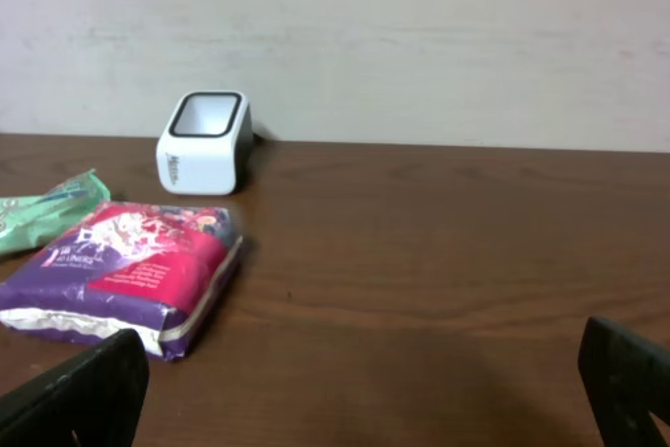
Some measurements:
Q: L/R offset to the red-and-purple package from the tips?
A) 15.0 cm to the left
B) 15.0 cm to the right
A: A
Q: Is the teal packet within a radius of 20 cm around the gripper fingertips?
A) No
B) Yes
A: A
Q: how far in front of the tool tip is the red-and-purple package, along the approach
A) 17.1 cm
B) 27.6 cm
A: A
